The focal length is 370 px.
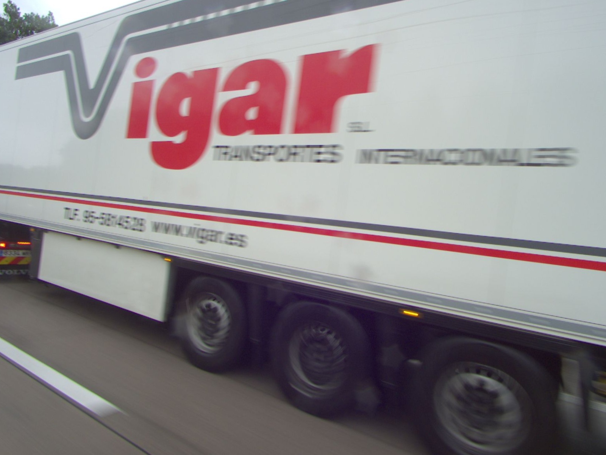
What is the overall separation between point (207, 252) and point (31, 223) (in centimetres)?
368

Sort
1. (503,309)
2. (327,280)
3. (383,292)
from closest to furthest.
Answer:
(503,309), (383,292), (327,280)

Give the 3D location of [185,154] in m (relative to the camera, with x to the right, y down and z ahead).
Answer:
(-1.26, -0.75, 4.08)

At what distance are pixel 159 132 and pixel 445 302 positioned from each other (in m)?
3.55

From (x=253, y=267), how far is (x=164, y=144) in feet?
6.07

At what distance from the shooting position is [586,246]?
215cm

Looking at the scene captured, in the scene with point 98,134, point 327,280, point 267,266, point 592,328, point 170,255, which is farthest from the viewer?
point 98,134

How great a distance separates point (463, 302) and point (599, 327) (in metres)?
0.73

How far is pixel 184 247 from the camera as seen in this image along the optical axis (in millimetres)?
3951

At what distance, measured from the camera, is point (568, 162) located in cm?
226

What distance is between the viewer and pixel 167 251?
4.03 metres

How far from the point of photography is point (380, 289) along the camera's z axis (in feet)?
9.03

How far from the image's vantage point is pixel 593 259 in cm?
213

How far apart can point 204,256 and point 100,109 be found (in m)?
2.70

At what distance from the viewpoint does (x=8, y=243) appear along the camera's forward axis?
507 centimetres

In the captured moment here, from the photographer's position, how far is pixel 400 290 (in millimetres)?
2694

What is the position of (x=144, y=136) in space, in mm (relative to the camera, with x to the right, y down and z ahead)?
(-1837, -1017, 4456)

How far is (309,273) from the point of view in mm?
3124

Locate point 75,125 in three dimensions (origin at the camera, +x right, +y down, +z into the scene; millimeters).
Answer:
(-3130, -1349, 5319)

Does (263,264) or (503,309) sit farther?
(263,264)

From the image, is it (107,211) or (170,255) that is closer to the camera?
(170,255)

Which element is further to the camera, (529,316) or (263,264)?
(263,264)

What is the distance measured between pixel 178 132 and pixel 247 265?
5.66 ft
